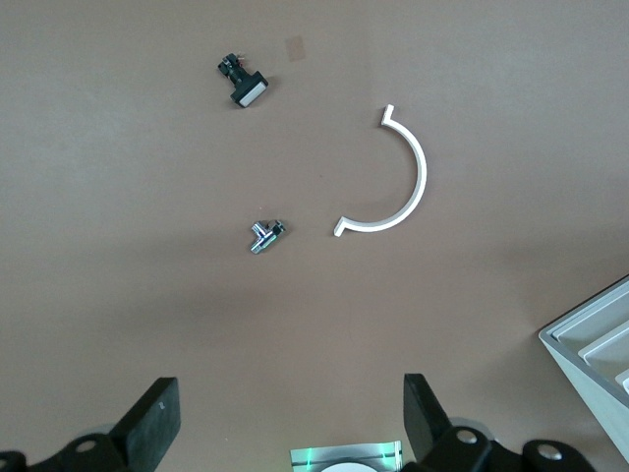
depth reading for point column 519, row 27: 499 mm.
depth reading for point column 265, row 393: 632 mm.
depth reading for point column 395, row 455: 656 mm.
